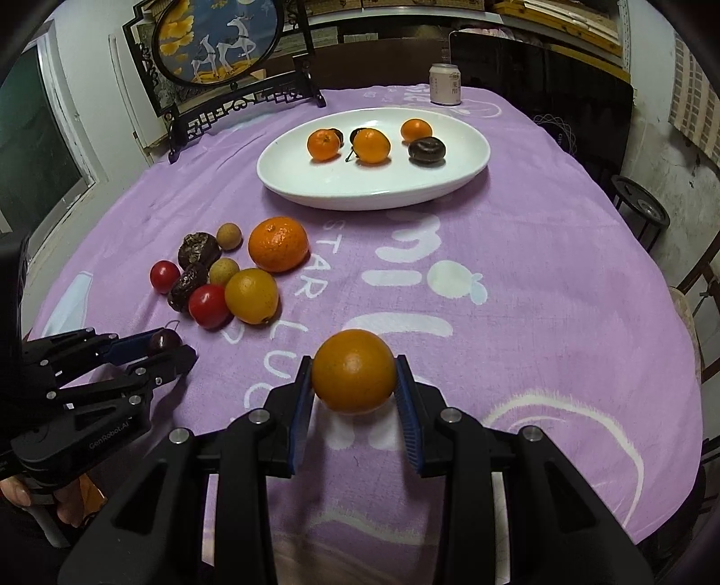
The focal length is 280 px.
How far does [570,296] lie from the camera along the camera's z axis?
151mm

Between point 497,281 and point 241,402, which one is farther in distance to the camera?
point 497,281

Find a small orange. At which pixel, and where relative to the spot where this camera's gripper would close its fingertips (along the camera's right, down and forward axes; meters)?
(354, 370), offset (-0.002, -0.008, -0.028)

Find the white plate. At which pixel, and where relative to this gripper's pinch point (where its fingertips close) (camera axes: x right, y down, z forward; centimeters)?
[292,180], offset (-7.1, -16.0, 14.9)

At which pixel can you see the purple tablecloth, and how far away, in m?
(517, 234), 0.195 m

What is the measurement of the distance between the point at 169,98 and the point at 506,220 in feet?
6.148

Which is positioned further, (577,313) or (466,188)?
(466,188)

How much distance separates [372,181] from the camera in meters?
0.259

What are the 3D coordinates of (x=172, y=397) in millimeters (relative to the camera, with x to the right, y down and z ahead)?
(-126, 70, 149)

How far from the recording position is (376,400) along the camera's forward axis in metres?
0.103

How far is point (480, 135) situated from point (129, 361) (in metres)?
0.394

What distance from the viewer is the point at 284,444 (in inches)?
2.59

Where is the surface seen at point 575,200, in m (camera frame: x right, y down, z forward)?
(0.228, -0.098, 0.209)

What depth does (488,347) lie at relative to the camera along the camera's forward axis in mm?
144

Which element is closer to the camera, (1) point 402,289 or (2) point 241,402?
(2) point 241,402

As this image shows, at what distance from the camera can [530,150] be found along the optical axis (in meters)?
0.277

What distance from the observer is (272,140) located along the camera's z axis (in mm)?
399

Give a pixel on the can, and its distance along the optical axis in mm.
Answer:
(444, 84), 408 mm

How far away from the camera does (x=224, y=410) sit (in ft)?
0.465

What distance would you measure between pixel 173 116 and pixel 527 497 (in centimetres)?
79.4

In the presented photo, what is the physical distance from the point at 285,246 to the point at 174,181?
0.362m
